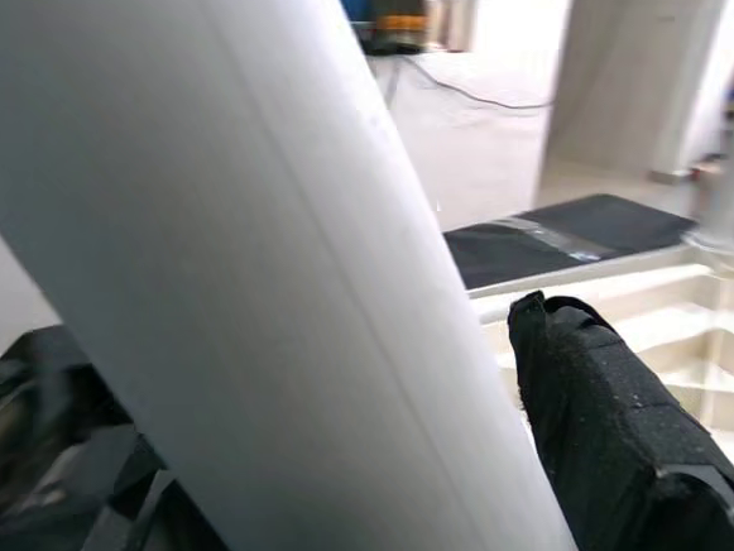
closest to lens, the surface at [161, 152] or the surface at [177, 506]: surface at [161, 152]
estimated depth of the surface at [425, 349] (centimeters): 5.4
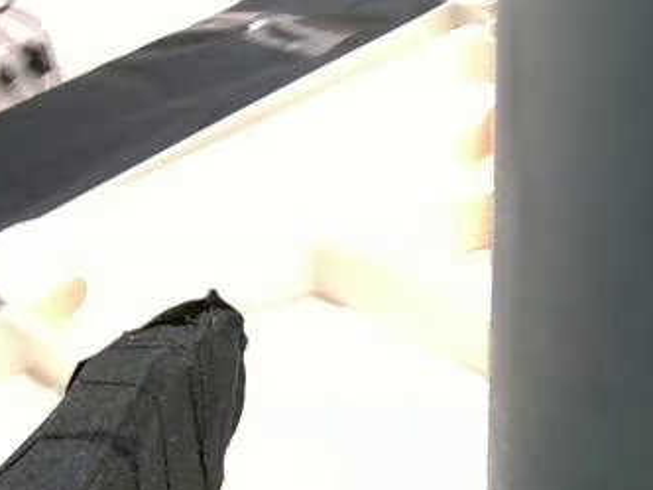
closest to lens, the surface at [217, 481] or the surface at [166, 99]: surface at [217, 481]
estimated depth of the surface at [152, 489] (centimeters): 7.7
